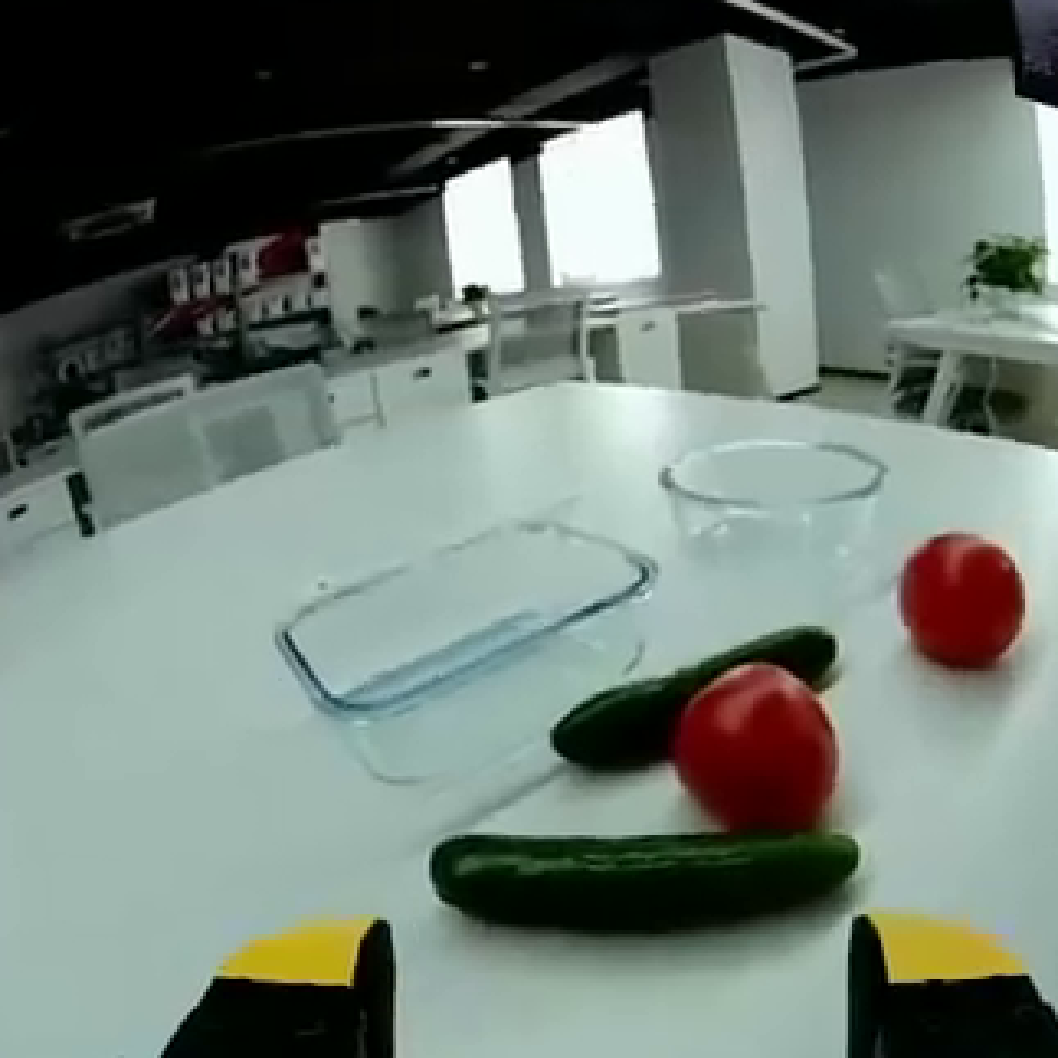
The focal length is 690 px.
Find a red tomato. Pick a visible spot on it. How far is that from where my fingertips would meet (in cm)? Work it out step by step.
Where the fingertips would meet: pixel (605, 849), depth: about 12.4 cm
Red tomato: pixel (751, 751), depth: about 24.9 cm
Ahead = object depth - fingertip depth = 24.9 - 12.4 = 12.5 cm
Right of the fingertips: about 5.2 cm
Down from the fingertips: about 1.2 cm
Total distance = sqrt(ahead^2 + right^2 + down^2) = sqrt(12.5^2 + 5.2^2 + 1.2^2) = 13.6 cm
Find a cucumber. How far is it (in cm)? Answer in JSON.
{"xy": [584, 882], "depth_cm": 22.5}
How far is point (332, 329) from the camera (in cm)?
615.9
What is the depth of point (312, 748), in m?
0.35
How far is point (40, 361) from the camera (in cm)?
436.1
